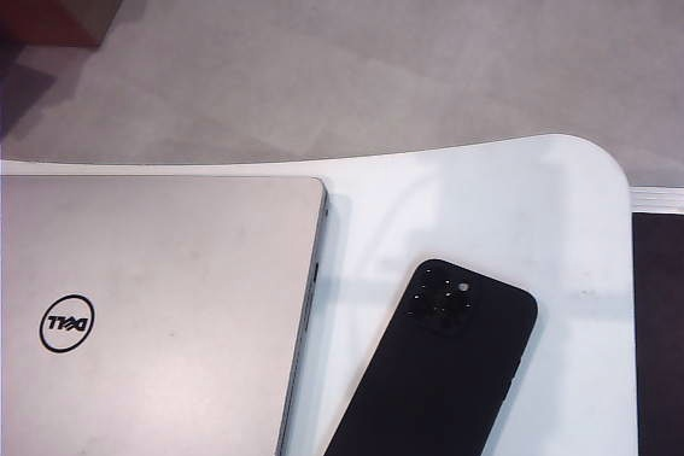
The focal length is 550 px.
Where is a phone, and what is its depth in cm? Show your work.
Pixel: (411, 434)
Edge pixels: (362, 379), (488, 433)
Apparent span = sqrt((488 - 362)**2 + (433 - 379)**2) = 137 px
Real span ~ 7.9 cm
Distance = focal length * real span / apparent span = 550 * 7.9 / 137 = 31.7 cm
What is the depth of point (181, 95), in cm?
139.2
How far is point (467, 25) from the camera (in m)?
1.31
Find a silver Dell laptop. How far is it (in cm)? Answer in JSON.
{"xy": [157, 292], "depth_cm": 36.3}
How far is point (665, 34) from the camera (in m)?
1.20
